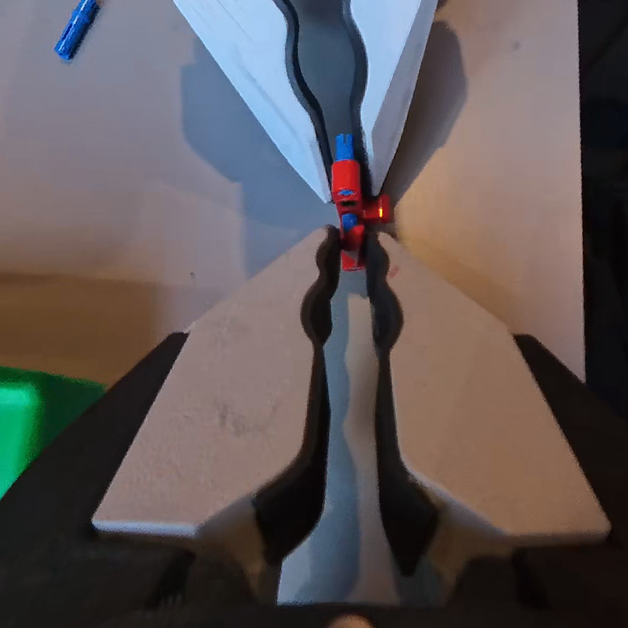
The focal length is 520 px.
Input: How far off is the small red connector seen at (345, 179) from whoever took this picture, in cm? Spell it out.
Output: Thirteen centimetres
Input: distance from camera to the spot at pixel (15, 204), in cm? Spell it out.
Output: Eighteen centimetres
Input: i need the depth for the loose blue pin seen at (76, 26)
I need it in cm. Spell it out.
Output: Eighteen centimetres
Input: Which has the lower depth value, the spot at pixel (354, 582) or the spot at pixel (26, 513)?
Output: The spot at pixel (26, 513)
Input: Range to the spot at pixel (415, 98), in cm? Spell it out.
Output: Seventeen centimetres
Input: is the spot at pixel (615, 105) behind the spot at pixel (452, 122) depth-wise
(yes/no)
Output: Yes
